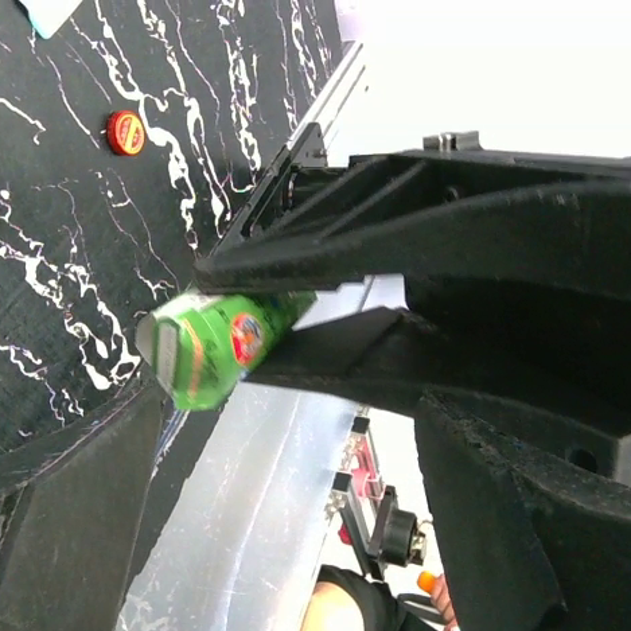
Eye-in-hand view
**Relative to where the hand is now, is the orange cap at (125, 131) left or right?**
Pretty sure it's left.

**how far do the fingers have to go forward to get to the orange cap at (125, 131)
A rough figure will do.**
I'd say 8 inches.

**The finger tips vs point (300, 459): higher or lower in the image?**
The finger tips are higher in the image.

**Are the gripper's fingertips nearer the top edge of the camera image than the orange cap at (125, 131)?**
No.

